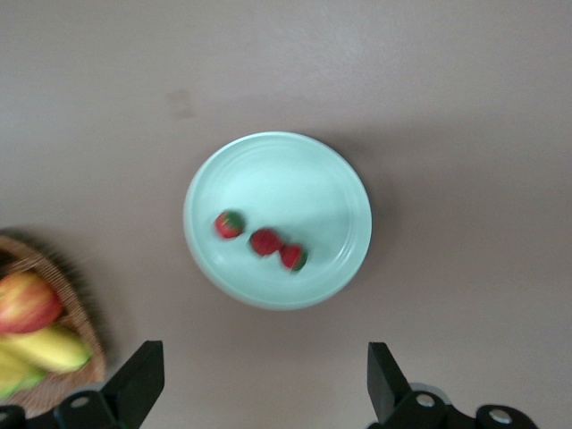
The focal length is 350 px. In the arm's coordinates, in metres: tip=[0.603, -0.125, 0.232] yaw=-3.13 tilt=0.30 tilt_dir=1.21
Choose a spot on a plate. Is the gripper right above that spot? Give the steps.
Plate: pixel (290, 185)
Spot straight below the gripper: (302, 197)
Offset right in the image ~ -0.012 m
Offset up in the image ~ 0.014 m
Image right, in the arm's axes = (cos(yaw), sin(yaw)) = (cos(-3.13), sin(-3.13)) = (-1.000, -0.012)
Image up, in the arm's axes = (-sin(yaw), cos(yaw)) = (0.012, -1.000)
Move = offset right * image right + offset up * image up = -0.012 * (-1.000, -0.012) + 0.014 * (0.012, -1.000) = (0.012, -0.014) m
Target = tip + move = (0.603, -0.125) + (0.012, -0.014) = (0.615, -0.139) m
Length of the move = sqrt(0.012**2 + (-0.014)**2) = 0.018 m
Lined up (within 0.02 m)? 0.018 < 0.02, so yes
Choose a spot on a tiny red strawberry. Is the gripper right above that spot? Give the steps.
Tiny red strawberry: pixel (229, 223)
Spot straight below the gripper: (302, 197)
Offset right in the image ~ -0.079 m
Offset up in the image ~ -0.025 m
Image right, in the arm's axes = (cos(yaw), sin(yaw)) = (cos(-3.13), sin(-3.13)) = (-1.000, -0.012)
Image up, in the arm's axes = (-sin(yaw), cos(yaw)) = (0.012, -1.000)
Move = offset right * image right + offset up * image up = -0.079 * (-1.000, -0.012) + (-0.025) * (0.012, -1.000) = (0.079, 0.026) m
Target = tip + move = (0.603, -0.125) + (0.079, 0.026) = (0.682, -0.099) m
Length of the move = sqrt(0.079**2 + 0.026**2) = 0.083 m
Lined up (within 0.02 m)? 0.083 >= 0.02, so no
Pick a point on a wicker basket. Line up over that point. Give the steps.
Wicker basket: pixel (21, 255)
Spot straight below the gripper: (302, 197)
Offset right in the image ~ -0.329 m
Offset up in the image ~ -0.061 m
Image right, in the arm's axes = (cos(yaw), sin(yaw)) = (cos(-3.13), sin(-3.13)) = (-1.000, -0.012)
Image up, in the arm's axes = (-sin(yaw), cos(yaw)) = (0.012, -1.000)
Move = offset right * image right + offset up * image up = -0.329 * (-1.000, -0.012) + (-0.061) * (0.012, -1.000) = (0.328, 0.065) m
Target = tip + move = (0.603, -0.125) + (0.328, 0.065) = (0.931, -0.060) m
Length of the move = sqrt(0.328**2 + 0.065**2) = 0.334 m
Lined up already (within 0.02 m)? 0.334 >= 0.02, so no
